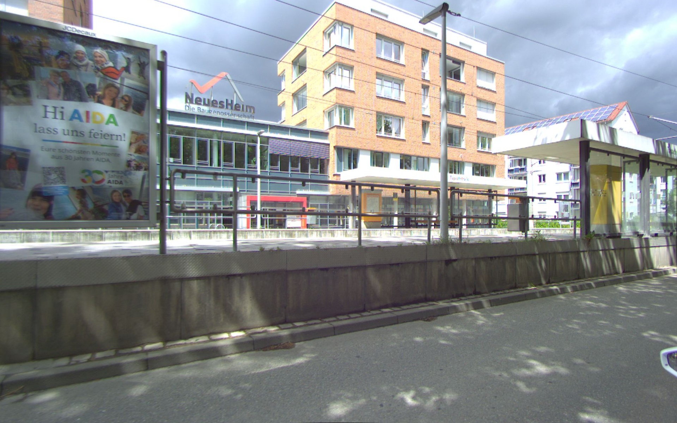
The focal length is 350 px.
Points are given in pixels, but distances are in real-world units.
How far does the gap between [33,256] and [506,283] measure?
710cm

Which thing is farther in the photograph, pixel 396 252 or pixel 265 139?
pixel 265 139

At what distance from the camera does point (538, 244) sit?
726 centimetres

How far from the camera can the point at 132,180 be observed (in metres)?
3.60

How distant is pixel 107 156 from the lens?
137 inches

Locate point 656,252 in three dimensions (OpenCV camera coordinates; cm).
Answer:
(964, 114, 1061)

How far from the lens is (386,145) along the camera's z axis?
25.8 meters

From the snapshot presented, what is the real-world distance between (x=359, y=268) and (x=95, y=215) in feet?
10.3

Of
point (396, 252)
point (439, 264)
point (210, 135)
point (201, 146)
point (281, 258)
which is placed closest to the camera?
point (281, 258)

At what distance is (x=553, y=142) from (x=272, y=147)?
55.3ft

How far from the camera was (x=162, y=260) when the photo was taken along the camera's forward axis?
3.61m

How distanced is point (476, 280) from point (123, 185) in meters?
5.58

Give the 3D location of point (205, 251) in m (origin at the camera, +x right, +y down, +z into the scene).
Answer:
(-1.67, 0.44, 4.26)

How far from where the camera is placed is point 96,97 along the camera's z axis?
3.45m

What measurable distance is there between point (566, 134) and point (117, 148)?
29.6 ft

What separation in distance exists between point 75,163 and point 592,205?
1110 centimetres

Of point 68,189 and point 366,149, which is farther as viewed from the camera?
point 366,149

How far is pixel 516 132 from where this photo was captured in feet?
30.6

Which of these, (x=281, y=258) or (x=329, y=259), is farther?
(x=329, y=259)

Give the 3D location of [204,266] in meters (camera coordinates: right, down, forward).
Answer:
(-1.50, 0.55, 3.82)

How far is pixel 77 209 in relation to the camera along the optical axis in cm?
335

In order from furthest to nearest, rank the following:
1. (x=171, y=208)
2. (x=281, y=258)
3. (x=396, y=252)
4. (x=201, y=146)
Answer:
(x=201, y=146), (x=396, y=252), (x=281, y=258), (x=171, y=208)

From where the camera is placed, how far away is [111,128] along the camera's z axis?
11.5 ft
